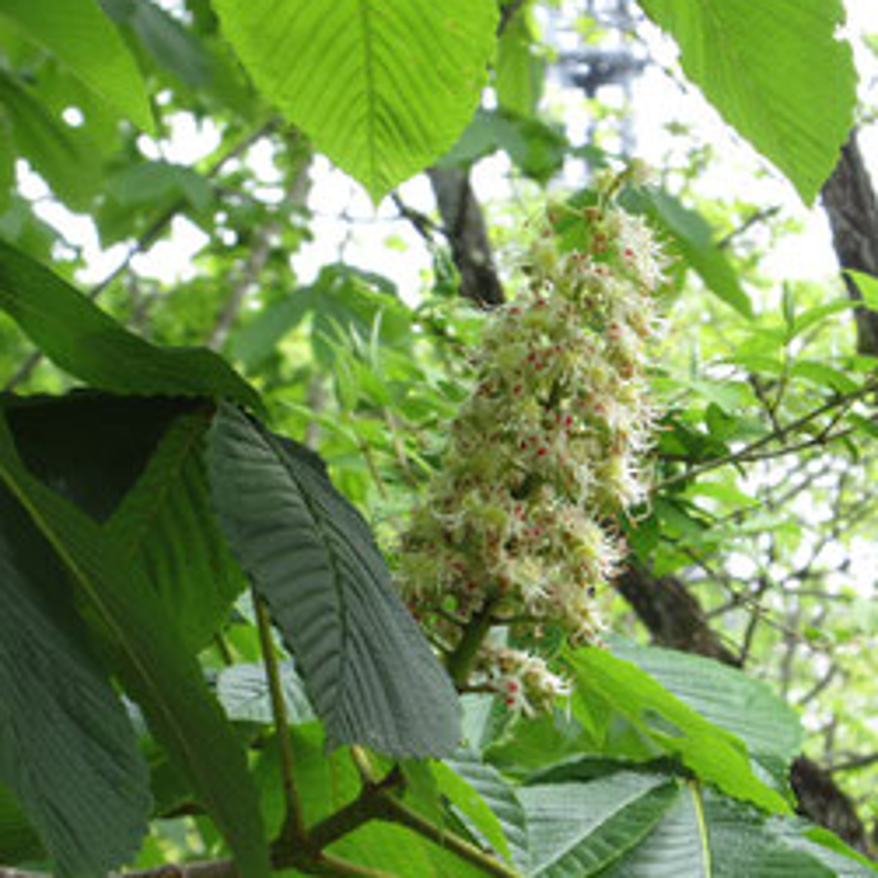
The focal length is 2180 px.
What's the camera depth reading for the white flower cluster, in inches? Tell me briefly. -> The camera sees the white flower cluster at a depth of 34.6 inches.
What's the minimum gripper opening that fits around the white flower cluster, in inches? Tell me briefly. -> The width of the white flower cluster is 3.2 inches.
